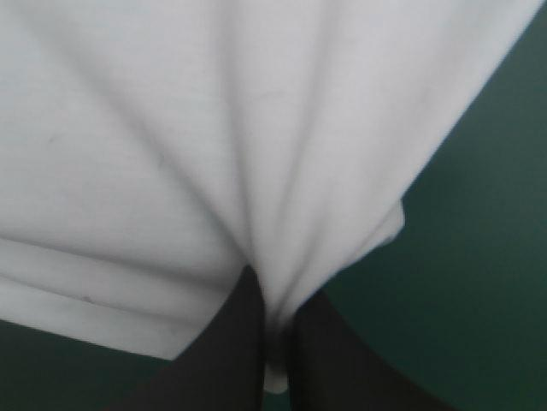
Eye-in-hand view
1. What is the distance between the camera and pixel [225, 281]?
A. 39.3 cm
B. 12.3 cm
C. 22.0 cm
B
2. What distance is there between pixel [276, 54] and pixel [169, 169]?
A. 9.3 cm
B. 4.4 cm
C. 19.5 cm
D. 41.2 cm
B
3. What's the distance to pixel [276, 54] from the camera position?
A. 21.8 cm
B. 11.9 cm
B
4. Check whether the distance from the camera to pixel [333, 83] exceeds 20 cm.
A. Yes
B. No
B
